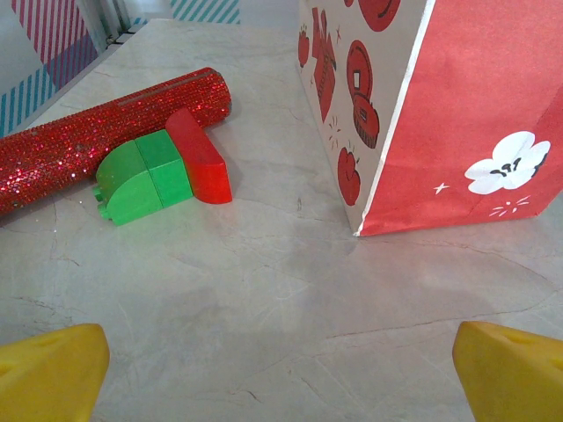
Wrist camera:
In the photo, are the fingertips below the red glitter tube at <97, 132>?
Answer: Yes
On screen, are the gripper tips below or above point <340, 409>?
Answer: Above
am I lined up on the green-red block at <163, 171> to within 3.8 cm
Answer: No
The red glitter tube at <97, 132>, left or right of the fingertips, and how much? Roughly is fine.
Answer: 11 cm left
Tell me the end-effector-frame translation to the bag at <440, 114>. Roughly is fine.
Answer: 6 cm right, 5 cm up, 6 cm forward
